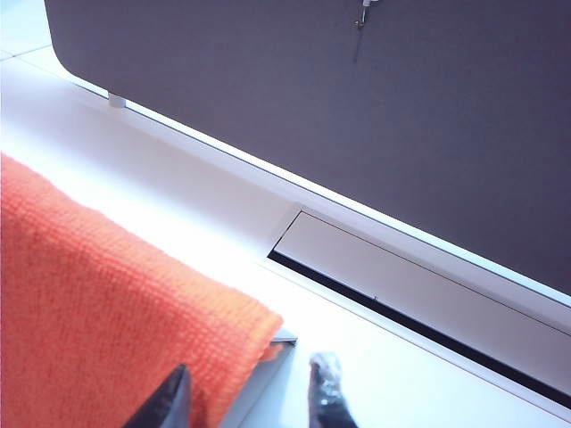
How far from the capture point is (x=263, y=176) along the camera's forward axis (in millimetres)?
534

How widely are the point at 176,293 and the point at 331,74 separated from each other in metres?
0.354

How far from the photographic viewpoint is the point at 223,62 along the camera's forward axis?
465 millimetres

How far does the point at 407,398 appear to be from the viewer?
0.346m

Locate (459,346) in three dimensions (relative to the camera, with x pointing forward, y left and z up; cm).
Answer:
(39.5, -16.4, -13.0)

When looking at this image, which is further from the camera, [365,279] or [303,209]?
[303,209]

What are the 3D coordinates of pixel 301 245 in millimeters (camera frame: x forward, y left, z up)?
(453, -12, -37)

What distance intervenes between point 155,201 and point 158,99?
160 millimetres

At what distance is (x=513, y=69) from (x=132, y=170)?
413mm

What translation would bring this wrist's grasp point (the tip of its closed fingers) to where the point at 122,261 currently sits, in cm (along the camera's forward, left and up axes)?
(2.4, 4.0, 2.3)

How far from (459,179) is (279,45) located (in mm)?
234

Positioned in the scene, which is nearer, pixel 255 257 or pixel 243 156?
pixel 255 257

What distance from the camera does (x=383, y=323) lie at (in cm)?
39.7

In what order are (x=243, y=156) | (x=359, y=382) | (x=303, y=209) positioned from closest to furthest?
(x=359, y=382) → (x=303, y=209) → (x=243, y=156)

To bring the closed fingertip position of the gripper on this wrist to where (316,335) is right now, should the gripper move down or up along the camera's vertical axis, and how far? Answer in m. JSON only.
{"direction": "down", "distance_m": 0.076}

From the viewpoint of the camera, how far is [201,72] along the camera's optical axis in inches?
19.10

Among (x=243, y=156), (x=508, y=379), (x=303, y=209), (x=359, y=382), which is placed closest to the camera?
(x=359, y=382)

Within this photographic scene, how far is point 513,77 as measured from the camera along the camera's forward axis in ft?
1.152

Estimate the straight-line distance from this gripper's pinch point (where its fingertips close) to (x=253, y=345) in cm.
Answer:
1.5

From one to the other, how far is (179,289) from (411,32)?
1.115ft

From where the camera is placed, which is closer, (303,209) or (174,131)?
(303,209)

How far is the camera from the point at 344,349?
1.209 feet

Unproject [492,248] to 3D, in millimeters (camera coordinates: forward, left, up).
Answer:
(455, -226, -40)

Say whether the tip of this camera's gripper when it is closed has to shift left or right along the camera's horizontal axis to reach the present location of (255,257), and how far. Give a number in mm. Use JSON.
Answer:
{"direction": "left", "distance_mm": 28}

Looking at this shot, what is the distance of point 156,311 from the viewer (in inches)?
4.50

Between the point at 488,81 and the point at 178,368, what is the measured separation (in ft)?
1.211

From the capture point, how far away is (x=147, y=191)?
47.0cm
